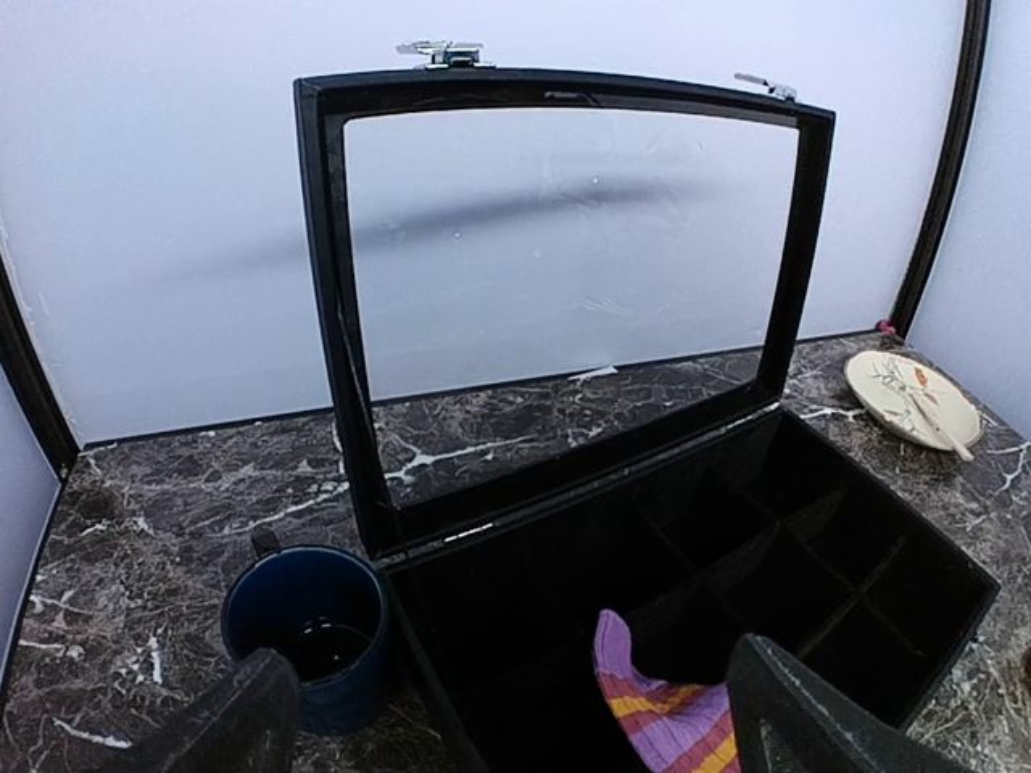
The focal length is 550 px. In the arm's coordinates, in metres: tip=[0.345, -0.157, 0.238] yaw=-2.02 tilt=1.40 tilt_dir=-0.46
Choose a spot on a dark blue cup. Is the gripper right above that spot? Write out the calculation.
Dark blue cup: pixel (305, 632)
Spot straight below the gripper: below the picture
Offset right in the picture ≈ -0.120 m
Offset up in the picture ≈ 0.131 m
Picture right, in the arm's axes = (cos(yaw), sin(yaw)) = (cos(-2.02), sin(-2.02)) = (-0.434, -0.901)
Picture up, in the arm's axes = (-sin(yaw), cos(yaw)) = (0.901, -0.434)
Move = offset right * picture right + offset up * picture up = -0.120 * (-0.434, -0.901) + 0.131 * (0.901, -0.434) = (0.170, 0.051) m
New position = tip + move = (0.345, -0.157) + (0.170, 0.051) = (0.515, -0.106) m
Distance to move = sqrt(0.170^2 + 0.051^2) = 0.177 m
Lined up (within 0.02 m)? 0.177 >= 0.02, so no
